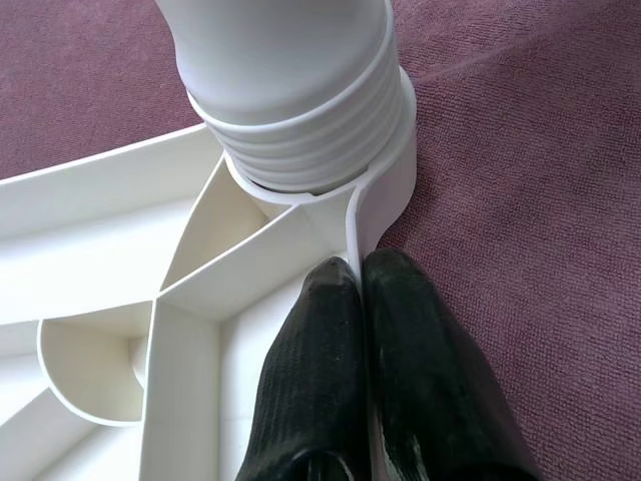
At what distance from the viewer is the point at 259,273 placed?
13.2 centimetres

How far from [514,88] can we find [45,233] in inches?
8.64

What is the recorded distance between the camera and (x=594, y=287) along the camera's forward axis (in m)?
0.12

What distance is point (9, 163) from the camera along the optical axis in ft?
0.82

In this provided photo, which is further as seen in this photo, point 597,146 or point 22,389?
point 22,389

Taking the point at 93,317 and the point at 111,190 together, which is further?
the point at 111,190

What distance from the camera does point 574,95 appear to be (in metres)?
0.14

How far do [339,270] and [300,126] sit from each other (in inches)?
1.22

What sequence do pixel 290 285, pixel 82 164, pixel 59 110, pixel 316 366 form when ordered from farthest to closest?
1. pixel 59 110
2. pixel 82 164
3. pixel 290 285
4. pixel 316 366

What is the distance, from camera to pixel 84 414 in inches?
5.18

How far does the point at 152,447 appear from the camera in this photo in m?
0.11

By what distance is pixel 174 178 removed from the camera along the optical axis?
170 mm

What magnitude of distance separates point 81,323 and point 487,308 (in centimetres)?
14.1

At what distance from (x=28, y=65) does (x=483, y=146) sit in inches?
12.90

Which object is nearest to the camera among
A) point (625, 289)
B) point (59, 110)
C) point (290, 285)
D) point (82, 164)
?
point (625, 289)

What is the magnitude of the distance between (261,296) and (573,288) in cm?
9.7

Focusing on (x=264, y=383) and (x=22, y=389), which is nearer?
(x=264, y=383)

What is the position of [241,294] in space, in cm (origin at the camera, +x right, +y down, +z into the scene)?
(-2.9, 1.8, 13.9)

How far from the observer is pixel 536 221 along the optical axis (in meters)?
0.13

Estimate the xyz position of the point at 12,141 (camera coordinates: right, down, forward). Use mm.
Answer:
(-203, -64, 259)

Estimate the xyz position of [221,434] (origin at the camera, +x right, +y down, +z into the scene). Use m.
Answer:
(-0.035, 0.064, 0.134)

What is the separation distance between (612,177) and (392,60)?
3.32 inches

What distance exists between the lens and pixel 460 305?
0.407ft
